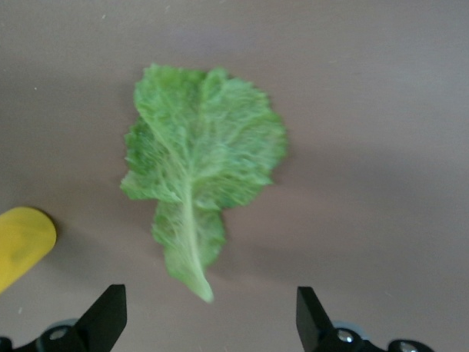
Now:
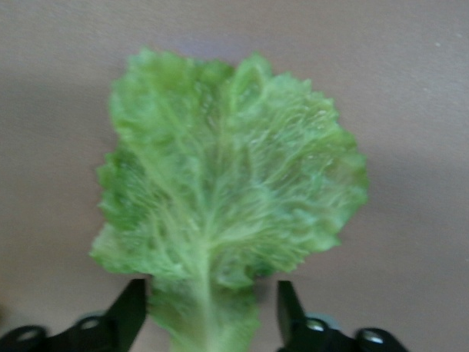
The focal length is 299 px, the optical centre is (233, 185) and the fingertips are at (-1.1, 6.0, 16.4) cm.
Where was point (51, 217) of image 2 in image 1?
[95, 165]
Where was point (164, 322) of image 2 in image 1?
[162, 234]
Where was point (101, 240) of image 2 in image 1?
[126, 180]
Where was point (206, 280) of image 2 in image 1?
[190, 202]
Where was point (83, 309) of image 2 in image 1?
[113, 226]
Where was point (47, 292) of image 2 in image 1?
[91, 214]
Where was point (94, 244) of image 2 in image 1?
[122, 182]
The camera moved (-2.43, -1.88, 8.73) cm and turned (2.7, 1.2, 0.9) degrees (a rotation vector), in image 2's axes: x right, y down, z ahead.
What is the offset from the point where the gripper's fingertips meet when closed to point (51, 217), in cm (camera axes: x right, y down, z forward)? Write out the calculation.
In image 1: (95, 165)
Lens distortion: small
With the camera's turn undone = (95, 165) rotated by (-2.7, -1.2, -0.9) degrees = (87, 181)
Disparity in x = 87 - 51 = 36 px
Pixels from centre = 87 - 233 = -146 px
Depth = (focal length * move right - pixels from centre * move ahead) / disparity = (299 * (-2.43) - (-146) * 8.73) / 36 = (-726.57 - (-1274.58)) / 36 = 548.01 / 36 = 15.2 cm
Right of the camera = (x - centre x) * depth / focal length = (51 - 233) * 15.2 / 299 = -9.3 cm
Down from the camera = (y - centre y) * depth / focal length = (217 - 185) * 15.2 / 299 = 1.6 cm
From the fingertips = (right, down, depth) - fingertips = (-9.3, 1.6, 15.2) - (-1.1, 6.0, 16.4) = (-8.2, -4.4, -1.2) cm
If I closed now, would that point be between the fingertips? no
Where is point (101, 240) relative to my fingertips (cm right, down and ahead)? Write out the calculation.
In image 1: (126, 180)
Lens distortion: small
With the camera's turn undone = (126, 180) rotated by (-2.7, -1.2, -0.9) degrees = (119, 196)
Disparity in y = 196 - 240 = -44 px
Pixels from centre = 196 - 185 = 11 px
Depth = (focal length * move down - pixels from centre * move ahead) / disparity = (299 * (-1.88) - 11 * 8.73) / (-44) = (-562.12 - 96.03) / (-44) = -658.15 / (-44) = 15.0 cm
Right of the camera = (x - centre x) * depth / focal length = (101 - 233) * 15.0 / 299 = -6.6 cm
Down from the camera = (y - centre y) * depth / focal length = (240 - 185) * 15.0 / 299 = 2.8 cm
From the fingertips = (right, down, depth) - fingertips = (-6.6, 2.8, 15.0) - (-1.1, 6.0, 16.4) = (-5.5, -3.2, -1.4) cm
If I closed now, would that point be between the fingertips? no
